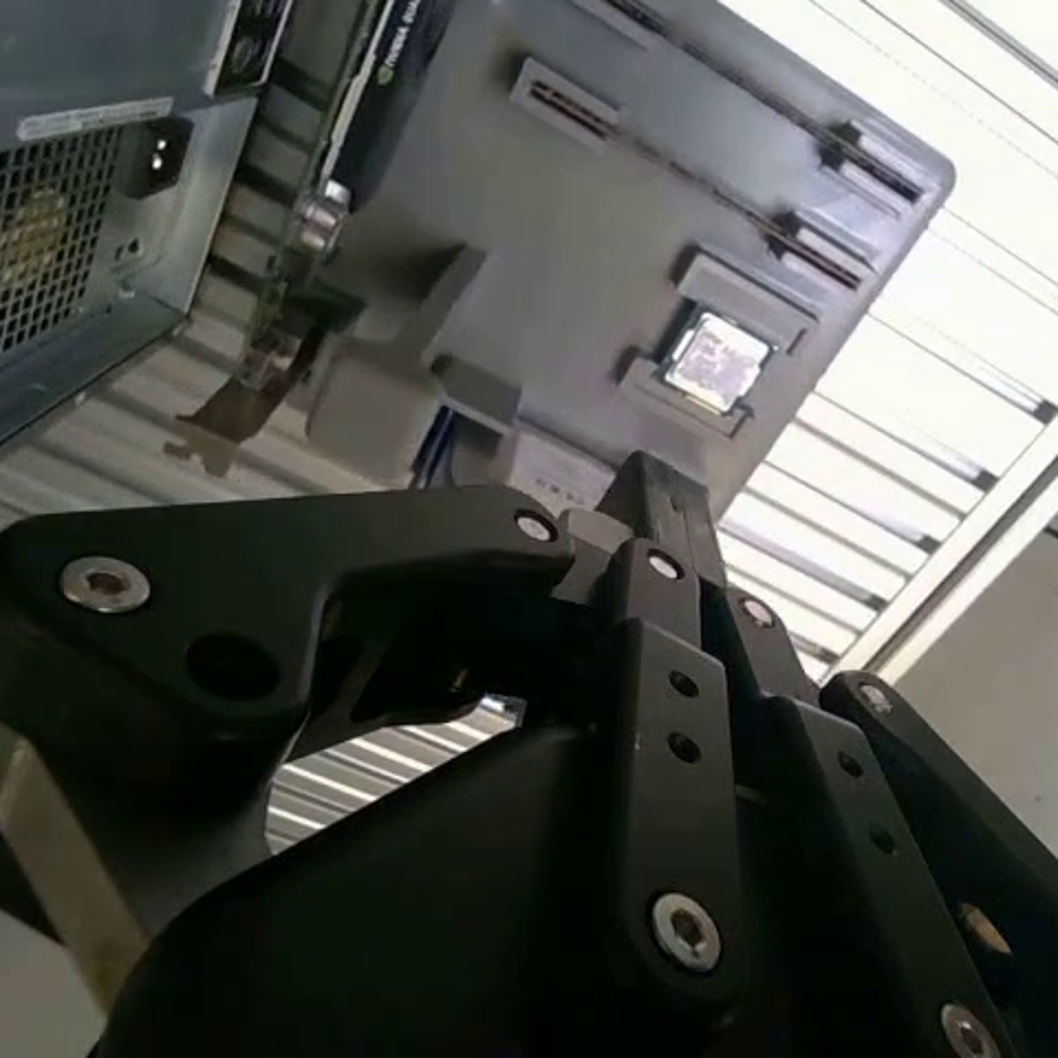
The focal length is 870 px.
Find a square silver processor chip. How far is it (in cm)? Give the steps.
Location: (713, 364)
Opposite edges: (677, 340), (751, 383)
Span in pixels = sqrt((751 - 677)**2 + (383 - 340)**2) = 86 px
Physical span ~ 3.5 cm
Depth = focal length * physical span / span in pixels = 870 * 3.5 / 86 = 35.4 cm
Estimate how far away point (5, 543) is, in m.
0.069
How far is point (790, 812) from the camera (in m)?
0.087
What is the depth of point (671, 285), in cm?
34.1
